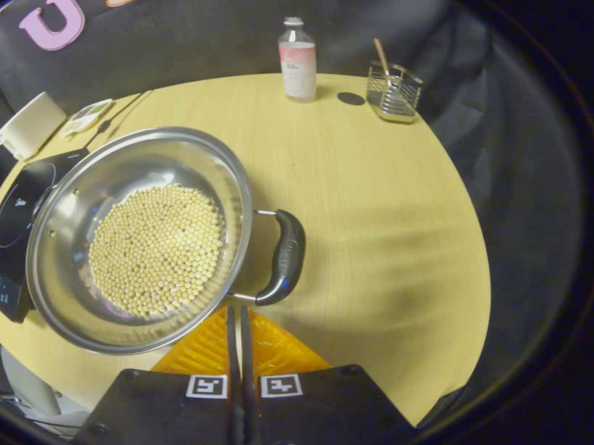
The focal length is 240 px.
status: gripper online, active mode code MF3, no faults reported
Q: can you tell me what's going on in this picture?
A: a gripper is reaching toward a wooden table that has a metal pan of small pale beans or balls, a bottle and a little wire basket on it.
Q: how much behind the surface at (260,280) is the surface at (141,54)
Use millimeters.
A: 107 millimeters
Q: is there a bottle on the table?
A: yes, there is
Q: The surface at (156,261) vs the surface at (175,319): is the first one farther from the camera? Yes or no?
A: yes
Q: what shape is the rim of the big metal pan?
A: round, like a circle
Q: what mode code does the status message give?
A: the active mode code is MF3.
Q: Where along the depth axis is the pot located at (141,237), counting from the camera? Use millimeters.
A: 226 millimeters
